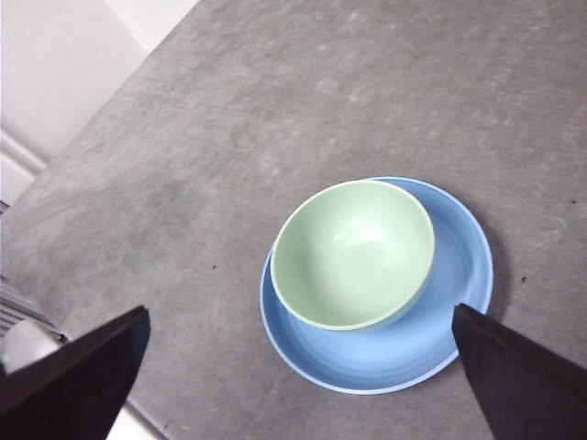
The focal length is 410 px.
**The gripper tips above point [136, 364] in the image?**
Yes.

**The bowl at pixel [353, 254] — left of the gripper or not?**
No.

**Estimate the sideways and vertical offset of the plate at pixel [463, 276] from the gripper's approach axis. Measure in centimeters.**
13.1 centimeters right / 9.3 centimeters down.

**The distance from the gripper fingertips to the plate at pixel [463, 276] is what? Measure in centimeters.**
Around 25.1 centimeters.

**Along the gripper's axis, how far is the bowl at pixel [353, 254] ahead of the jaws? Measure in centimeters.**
Around 24.7 centimeters.

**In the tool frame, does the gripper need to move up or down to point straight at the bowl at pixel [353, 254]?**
Down.

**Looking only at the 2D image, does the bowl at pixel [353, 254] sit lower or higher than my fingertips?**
Higher.

